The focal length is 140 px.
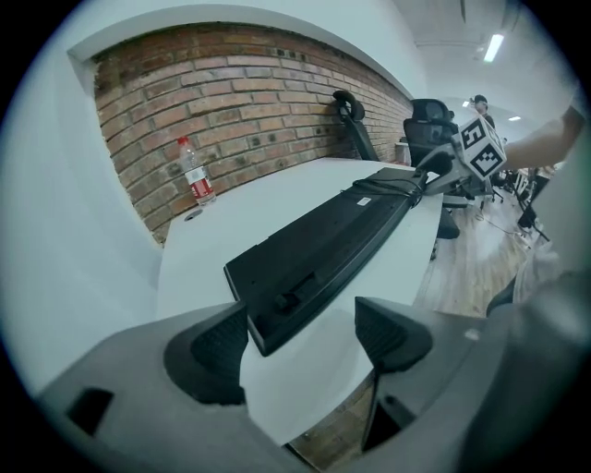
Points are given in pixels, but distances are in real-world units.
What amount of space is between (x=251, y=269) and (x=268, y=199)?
262 mm

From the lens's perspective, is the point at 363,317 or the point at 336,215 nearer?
the point at 363,317

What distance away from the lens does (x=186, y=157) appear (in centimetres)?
30.8

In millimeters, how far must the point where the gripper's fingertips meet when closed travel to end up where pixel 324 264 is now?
32

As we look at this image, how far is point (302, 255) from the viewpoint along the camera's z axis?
129mm

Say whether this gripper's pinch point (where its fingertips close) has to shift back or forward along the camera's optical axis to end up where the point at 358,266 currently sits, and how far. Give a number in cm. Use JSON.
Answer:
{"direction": "forward", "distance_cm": 2.3}

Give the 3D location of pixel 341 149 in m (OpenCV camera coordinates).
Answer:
(0.272, -0.552, 0.801)

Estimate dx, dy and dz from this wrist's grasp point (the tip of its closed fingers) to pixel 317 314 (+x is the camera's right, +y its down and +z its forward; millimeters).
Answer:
(9, 21, 9)

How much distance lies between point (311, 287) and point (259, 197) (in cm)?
33.2

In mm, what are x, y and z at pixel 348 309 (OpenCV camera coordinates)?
(46, 71, 117)

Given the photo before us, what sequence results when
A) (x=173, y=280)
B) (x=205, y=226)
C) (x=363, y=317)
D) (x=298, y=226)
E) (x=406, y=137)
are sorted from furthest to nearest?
1. (x=406, y=137)
2. (x=205, y=226)
3. (x=173, y=280)
4. (x=298, y=226)
5. (x=363, y=317)

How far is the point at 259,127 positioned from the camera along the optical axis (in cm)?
46.6

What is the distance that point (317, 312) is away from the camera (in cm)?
11.9

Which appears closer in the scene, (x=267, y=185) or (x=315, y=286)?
(x=315, y=286)

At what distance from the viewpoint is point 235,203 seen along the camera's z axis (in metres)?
0.37

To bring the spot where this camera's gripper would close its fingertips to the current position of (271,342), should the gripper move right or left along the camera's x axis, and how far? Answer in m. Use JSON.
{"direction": "left", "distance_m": 0.031}

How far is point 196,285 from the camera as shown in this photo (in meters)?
0.17

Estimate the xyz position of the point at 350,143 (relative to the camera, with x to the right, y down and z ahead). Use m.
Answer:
(0.356, -0.631, 0.836)

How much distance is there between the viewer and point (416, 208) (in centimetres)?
22.3

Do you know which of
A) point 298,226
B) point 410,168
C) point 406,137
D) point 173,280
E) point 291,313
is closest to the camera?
point 291,313

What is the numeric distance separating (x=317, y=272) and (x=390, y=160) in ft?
6.29

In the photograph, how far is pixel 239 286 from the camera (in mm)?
119

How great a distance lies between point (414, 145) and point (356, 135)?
3.028 ft

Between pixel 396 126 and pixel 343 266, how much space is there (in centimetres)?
213.3

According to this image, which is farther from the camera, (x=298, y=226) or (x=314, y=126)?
(x=314, y=126)

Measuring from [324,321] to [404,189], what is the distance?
10.41 inches

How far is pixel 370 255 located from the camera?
0.14m
